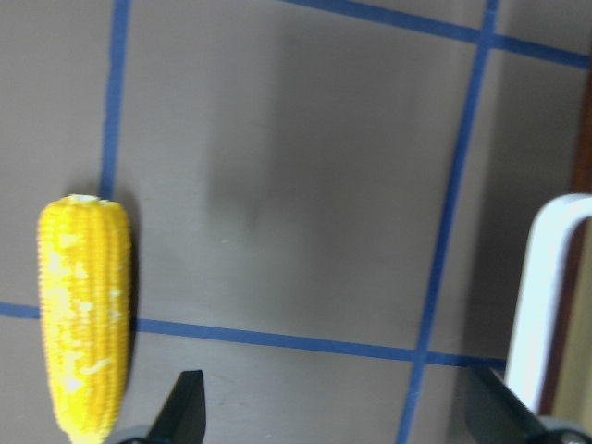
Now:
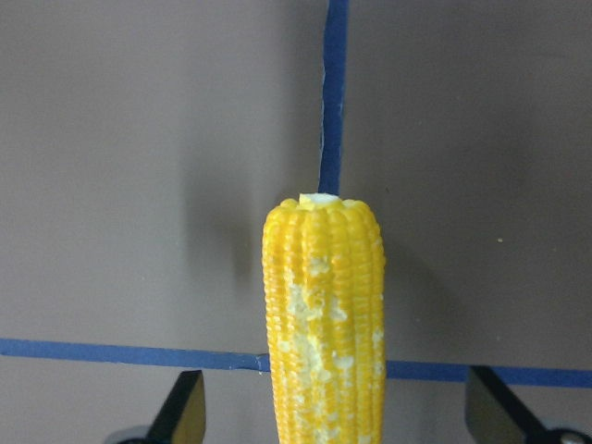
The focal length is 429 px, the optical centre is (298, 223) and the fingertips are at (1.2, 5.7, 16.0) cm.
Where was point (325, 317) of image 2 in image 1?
[73, 275]
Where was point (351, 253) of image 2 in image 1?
[93, 235]
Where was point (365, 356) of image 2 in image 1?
[103, 304]
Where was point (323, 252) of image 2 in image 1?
[72, 232]
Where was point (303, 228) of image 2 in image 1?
[61, 216]
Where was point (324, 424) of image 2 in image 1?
[70, 348]
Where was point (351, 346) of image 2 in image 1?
[91, 296]
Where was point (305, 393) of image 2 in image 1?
[57, 327]
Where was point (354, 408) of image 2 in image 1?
[92, 339]
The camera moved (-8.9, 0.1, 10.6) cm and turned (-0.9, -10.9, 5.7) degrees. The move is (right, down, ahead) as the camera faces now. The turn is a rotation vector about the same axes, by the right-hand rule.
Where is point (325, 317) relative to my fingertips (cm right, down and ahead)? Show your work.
Same point in image 1: (73, 275)
Lens distortion: small
Corrected for the turn = (73, 275) rotated by (0.9, 10.9, -5.7) degrees = (174, 281)
Disparity in x = 174 - 325 = -151 px
Pixels from centre = 174 - 298 = -124 px
Depth = (focal length × move right - pixels from centre × move ahead) / disparity = (429 × (-8.9) - (-124) × 10.6) / (-151) = (-3818.1 - (-1314.4)) / (-151) = -2503.7 / (-151) = 16.6 cm
Right of the camera = (x - centre x) × depth / focal length = (325 - 298) × 16.6 / 429 = 1.0 cm
Down from the camera = (y - centre y) × depth / focal length = (317 - 223) × 16.6 / 429 = 3.6 cm
Offset = (right, down, depth) - fingertips = (1.0, 3.6, 16.6) - (1.2, 5.7, 16.0) = (-0.2, -2.1, 0.6) cm
Between the fingers? no
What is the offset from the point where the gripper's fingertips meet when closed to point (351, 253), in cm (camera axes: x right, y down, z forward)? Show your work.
Same point in image 1: (93, 235)
Lens distortion: small
Corrected for the turn = (93, 235) rotated by (0.9, 10.9, -5.7) degrees = (188, 243)
Disparity in x = 188 - 351 = -163 px
Pixels from centre = 188 - 298 = -110 px
Depth = (focal length × move right - pixels from centre × move ahead) / disparity = (429 × (-8.9) - (-110) × 10.6) / (-163) = (-3818.1 - (-1166)) / (-163) = -2652.1 / (-163) = 16.3 cm
Right of the camera = (x - centre x) × depth / focal length = (351 - 298) × 16.3 / 429 = 2.0 cm
Down from the camera = (y - centre y) × depth / focal length = (253 - 223) × 16.3 / 429 = 1.1 cm
Offset = (right, down, depth) - fingertips = (2.0, 1.1, 16.3) - (1.2, 5.7, 16.0) = (0.8, -4.6, 0.3) cm
Between the fingers? no
